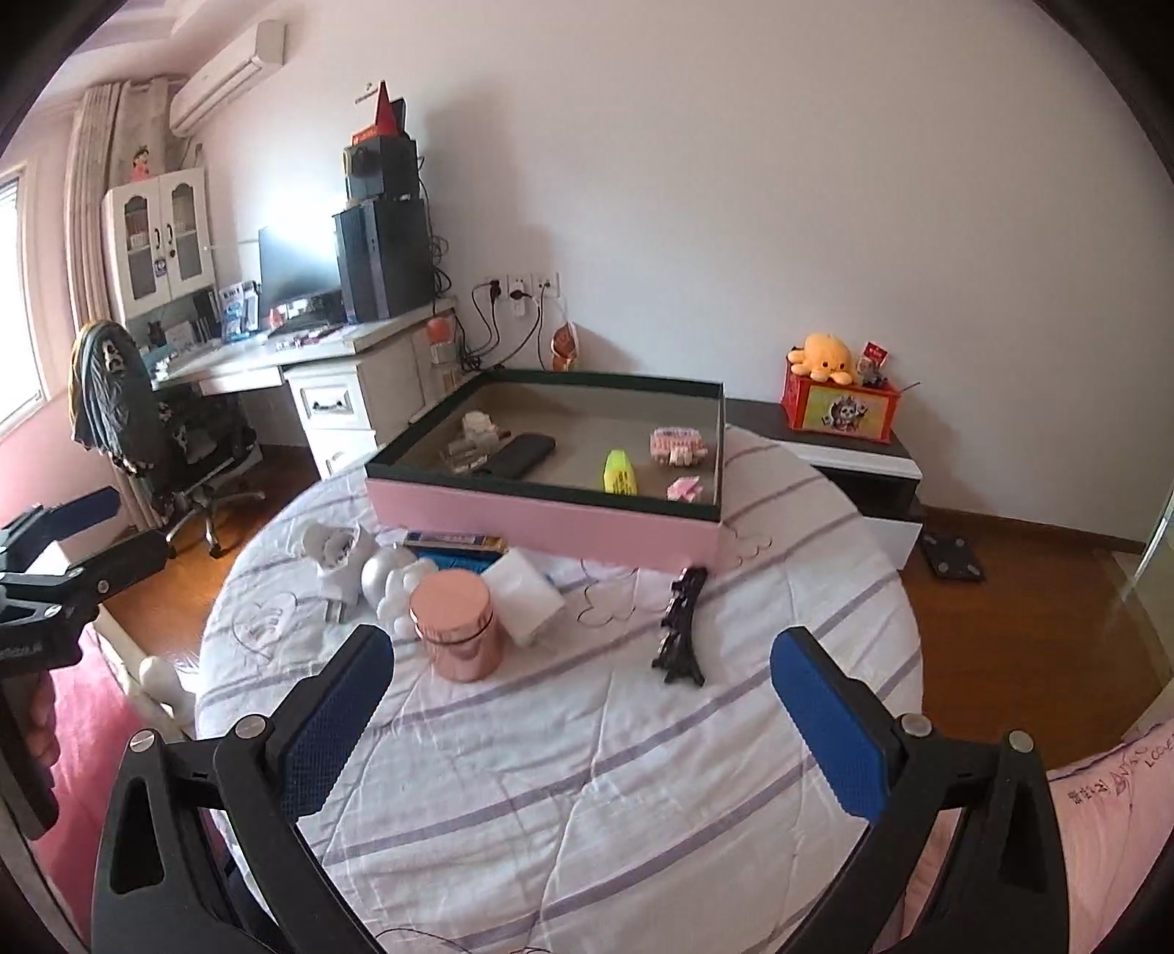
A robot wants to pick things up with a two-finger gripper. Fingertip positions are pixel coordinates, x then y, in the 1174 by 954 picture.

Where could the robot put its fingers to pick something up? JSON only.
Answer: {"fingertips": [[630, 459], [714, 451]]}

